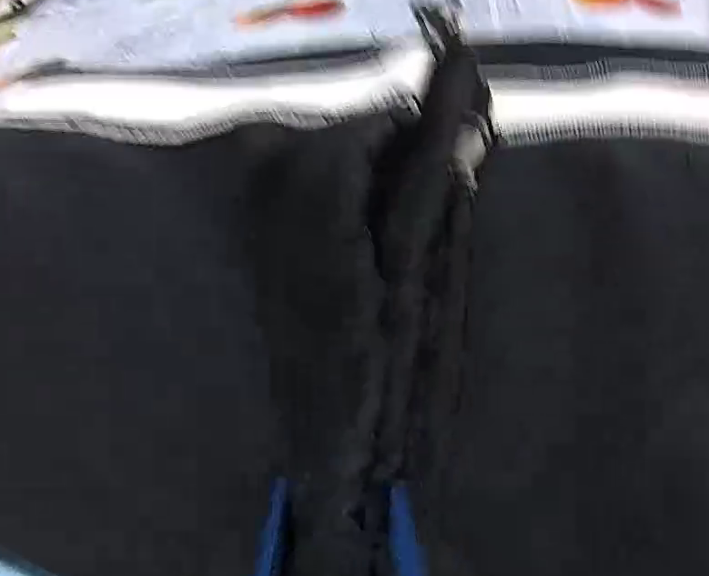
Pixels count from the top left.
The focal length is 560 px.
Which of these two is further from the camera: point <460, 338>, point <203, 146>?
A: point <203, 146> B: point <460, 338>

A

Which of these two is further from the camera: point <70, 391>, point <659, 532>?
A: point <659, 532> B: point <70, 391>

B

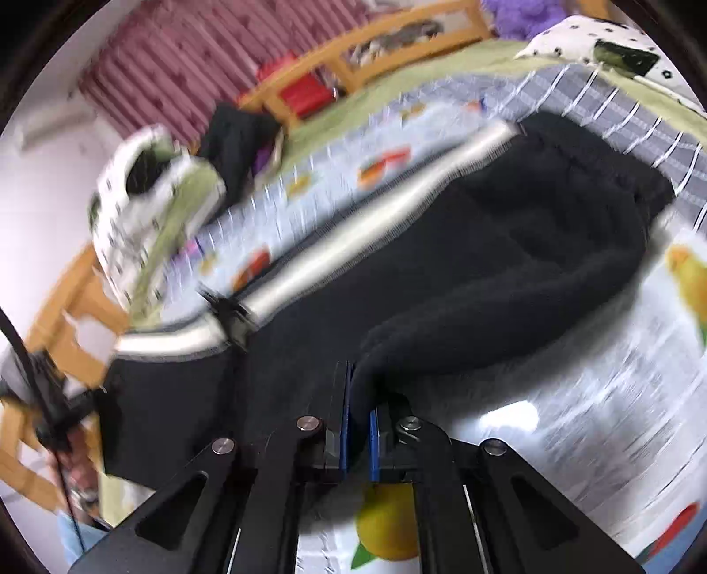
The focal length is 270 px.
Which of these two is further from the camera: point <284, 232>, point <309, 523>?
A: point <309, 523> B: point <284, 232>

B

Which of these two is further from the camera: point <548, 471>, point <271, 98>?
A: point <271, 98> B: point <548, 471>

A

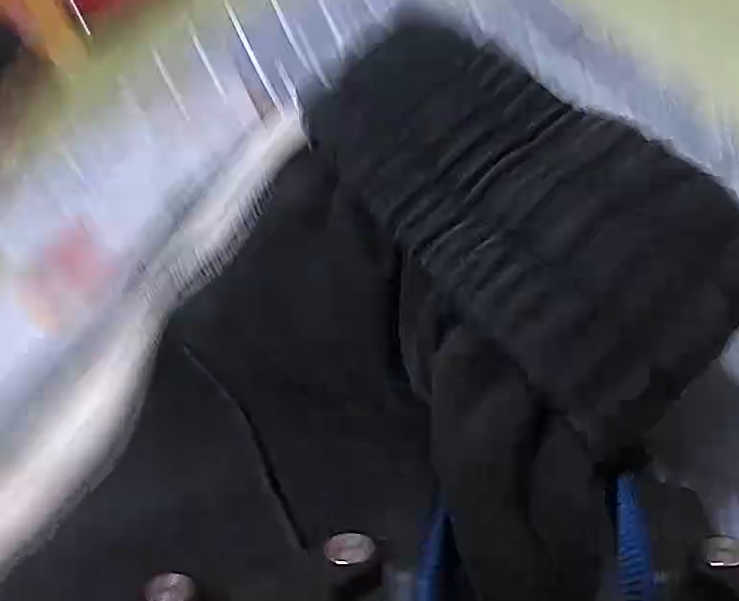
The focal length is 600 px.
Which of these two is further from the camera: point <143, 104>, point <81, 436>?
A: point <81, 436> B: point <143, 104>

B

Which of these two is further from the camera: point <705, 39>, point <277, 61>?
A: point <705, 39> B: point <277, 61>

B

